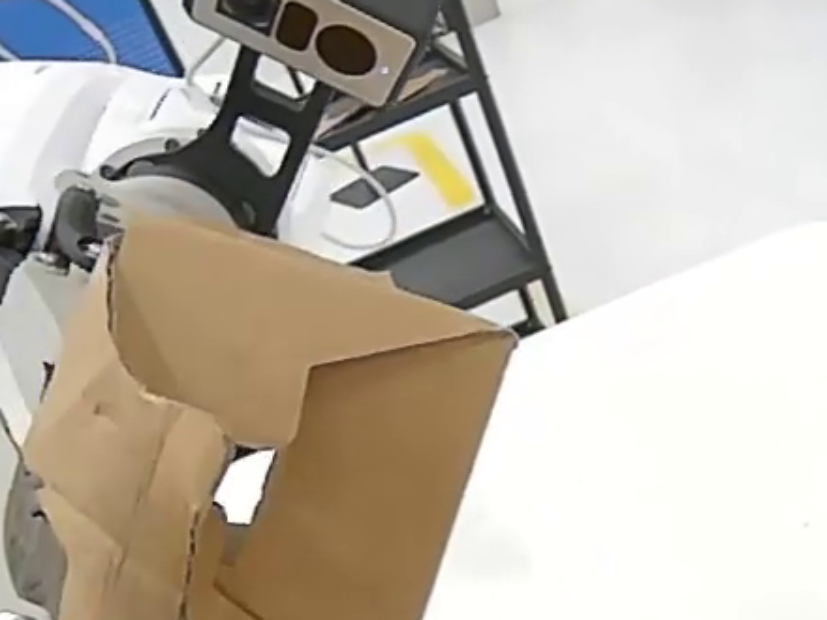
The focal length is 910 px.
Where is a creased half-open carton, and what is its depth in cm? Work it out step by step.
Pixel: (203, 350)
Opposite edges: (38, 410), (445, 546)
Span in the image = sqrt((445 - 38)^2 + (546 - 410)^2) = 429 px
Physical span ≈ 7.9 cm
Distance from the camera = focal length * physical span / span in the image = 910 * 7.9 / 429 = 16.8 cm
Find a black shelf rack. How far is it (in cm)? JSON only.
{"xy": [487, 260], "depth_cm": 142.7}
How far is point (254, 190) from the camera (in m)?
0.328
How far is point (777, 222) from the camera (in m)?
2.060
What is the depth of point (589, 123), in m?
2.957
